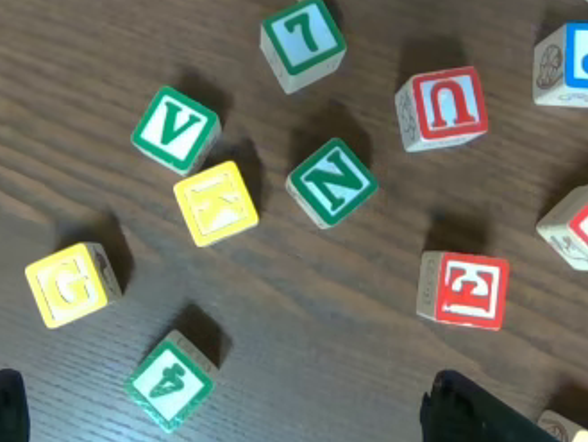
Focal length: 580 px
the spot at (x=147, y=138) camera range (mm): 254
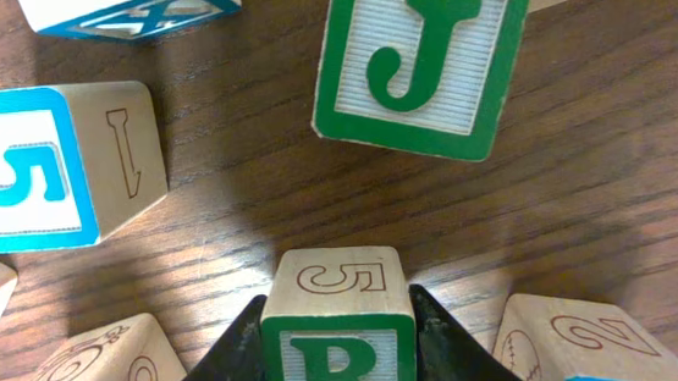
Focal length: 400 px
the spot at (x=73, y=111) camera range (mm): 68
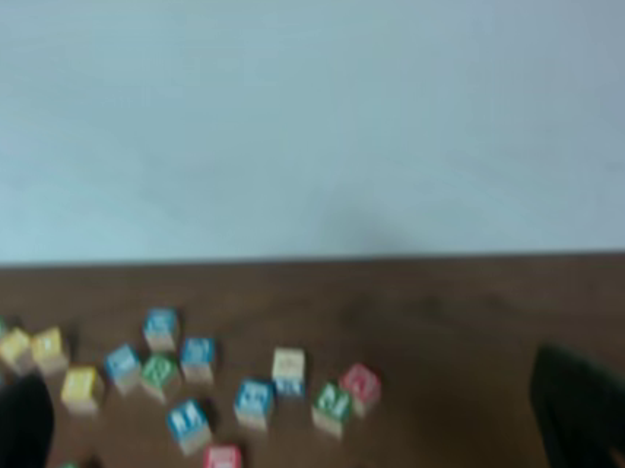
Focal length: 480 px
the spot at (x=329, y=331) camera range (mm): 544
